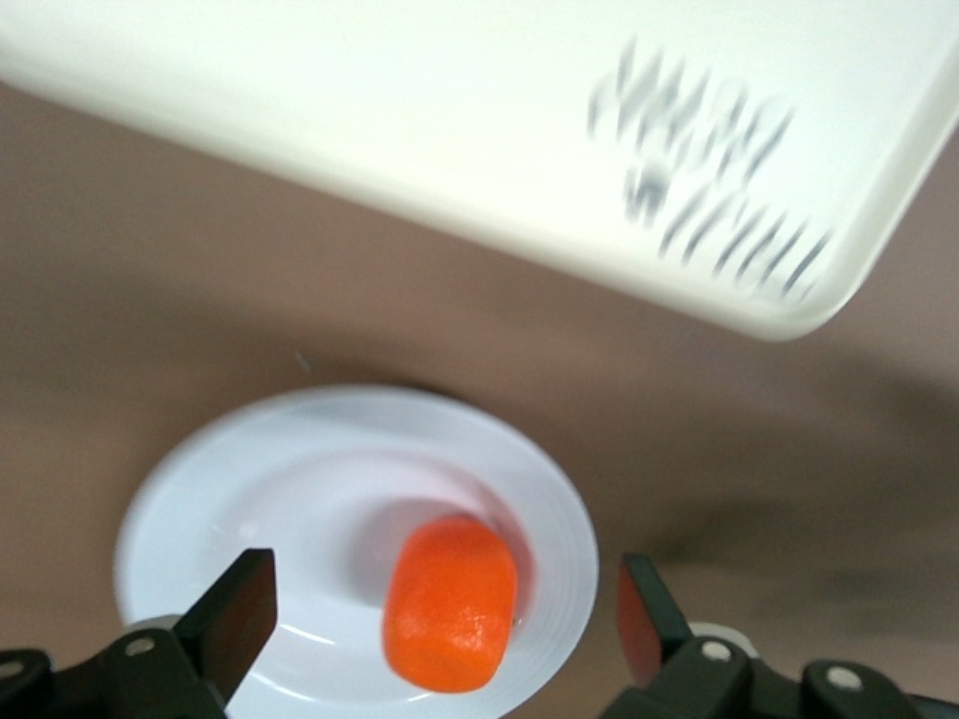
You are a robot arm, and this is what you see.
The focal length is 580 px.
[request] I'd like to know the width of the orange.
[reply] Best guess: 2.1 inches.
